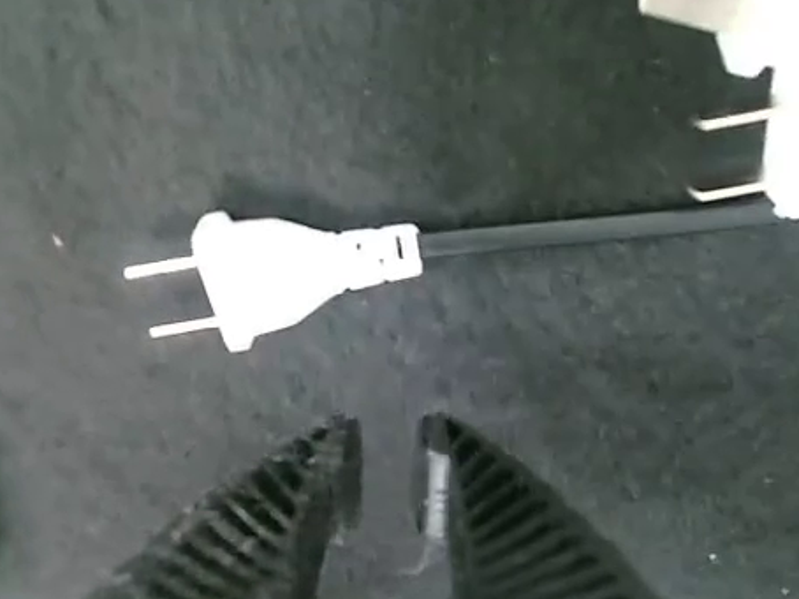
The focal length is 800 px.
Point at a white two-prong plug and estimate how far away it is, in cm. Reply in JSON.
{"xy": [289, 263], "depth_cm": 15.3}
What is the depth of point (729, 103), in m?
0.137
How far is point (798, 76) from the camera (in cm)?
13.2
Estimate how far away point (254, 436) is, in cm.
17.8
